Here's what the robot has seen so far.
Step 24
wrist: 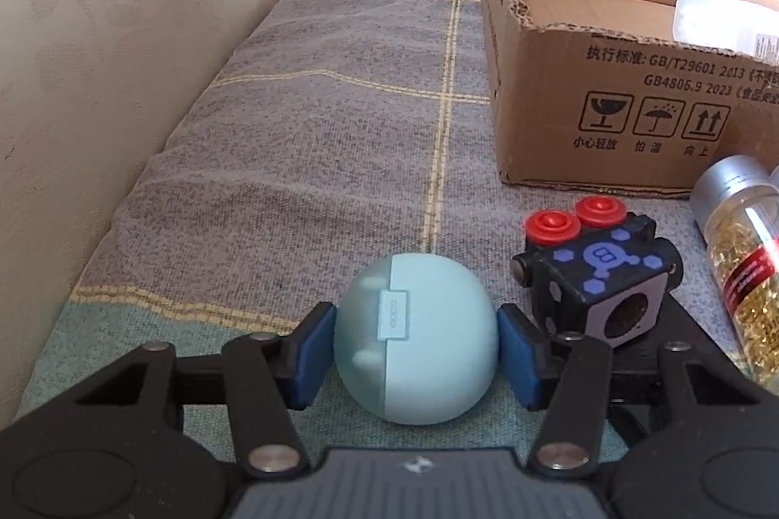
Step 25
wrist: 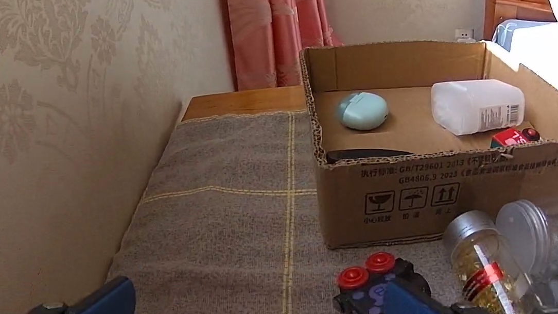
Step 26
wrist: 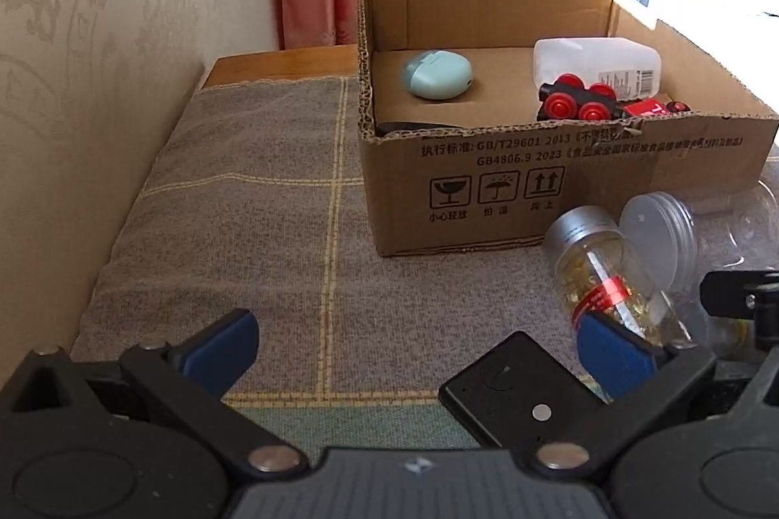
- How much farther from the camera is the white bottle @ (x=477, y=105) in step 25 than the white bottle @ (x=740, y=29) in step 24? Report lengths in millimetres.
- 65 millimeters.
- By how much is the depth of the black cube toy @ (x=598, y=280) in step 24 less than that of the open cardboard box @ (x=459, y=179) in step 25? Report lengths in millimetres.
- 100 millimeters.
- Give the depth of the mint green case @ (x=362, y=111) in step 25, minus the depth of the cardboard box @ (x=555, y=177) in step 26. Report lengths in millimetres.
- 124 millimeters.
